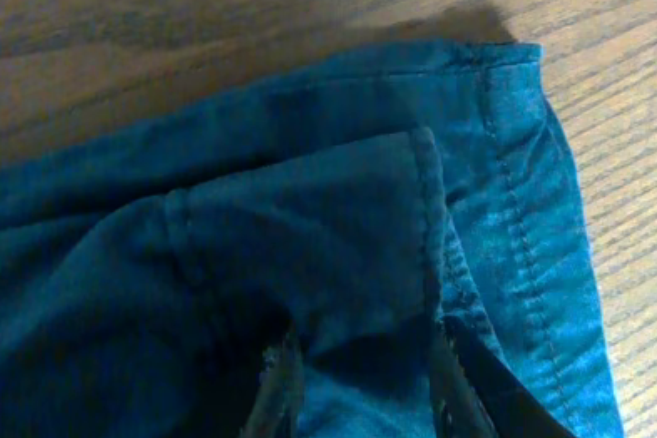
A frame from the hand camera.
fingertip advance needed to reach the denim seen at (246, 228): 0.8 centimeters.
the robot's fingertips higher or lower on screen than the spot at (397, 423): Higher.
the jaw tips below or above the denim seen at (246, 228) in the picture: Below.
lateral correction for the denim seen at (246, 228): Left.
